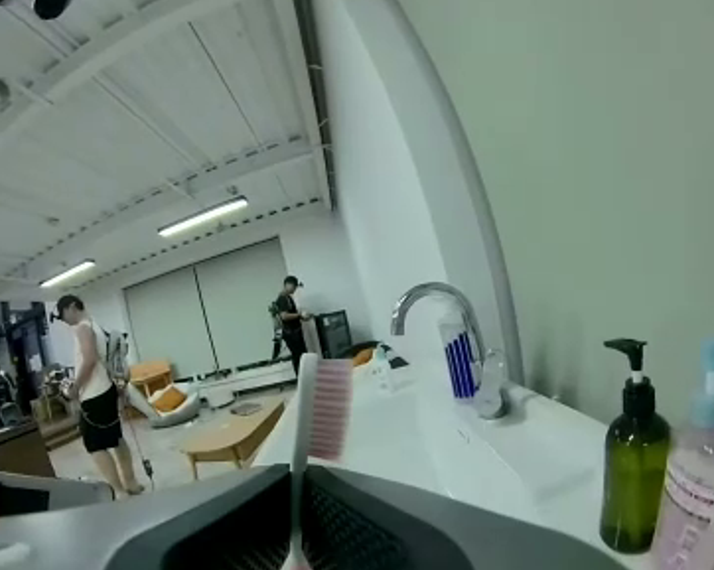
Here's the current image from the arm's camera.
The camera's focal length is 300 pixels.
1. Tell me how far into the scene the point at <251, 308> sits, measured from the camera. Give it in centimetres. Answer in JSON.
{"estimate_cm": 429.0}
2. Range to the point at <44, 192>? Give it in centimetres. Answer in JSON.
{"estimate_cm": 200.5}
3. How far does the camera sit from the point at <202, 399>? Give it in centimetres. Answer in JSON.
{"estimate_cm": 404.8}
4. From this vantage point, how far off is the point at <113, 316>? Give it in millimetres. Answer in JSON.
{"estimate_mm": 3962}
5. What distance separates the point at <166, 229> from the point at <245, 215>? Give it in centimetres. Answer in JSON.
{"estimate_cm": 127.5}
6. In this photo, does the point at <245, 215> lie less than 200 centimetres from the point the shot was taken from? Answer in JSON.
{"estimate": false}
